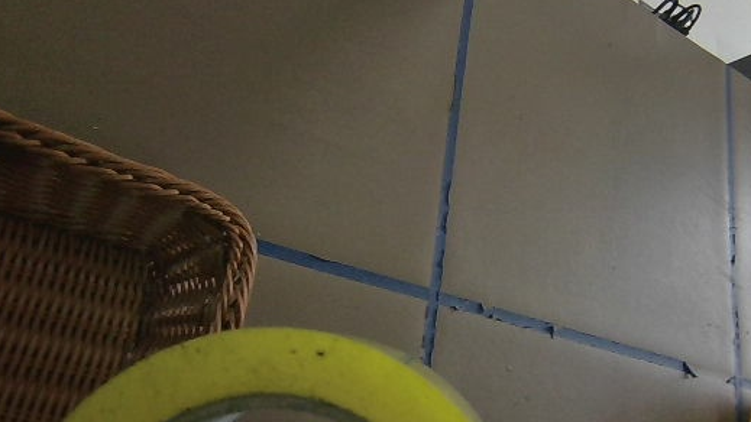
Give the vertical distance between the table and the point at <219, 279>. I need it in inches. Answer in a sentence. It's 2.4 inches up.
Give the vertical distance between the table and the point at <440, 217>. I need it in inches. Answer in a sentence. Its height is 0.0 inches.
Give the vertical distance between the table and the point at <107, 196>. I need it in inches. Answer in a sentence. Its height is 1.9 inches.
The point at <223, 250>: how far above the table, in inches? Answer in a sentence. Its height is 2.5 inches.
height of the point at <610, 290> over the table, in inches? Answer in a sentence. It's 0.0 inches up.
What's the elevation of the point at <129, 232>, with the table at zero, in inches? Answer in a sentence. It's 1.0 inches up.
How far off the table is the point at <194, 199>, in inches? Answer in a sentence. It's 2.8 inches up.
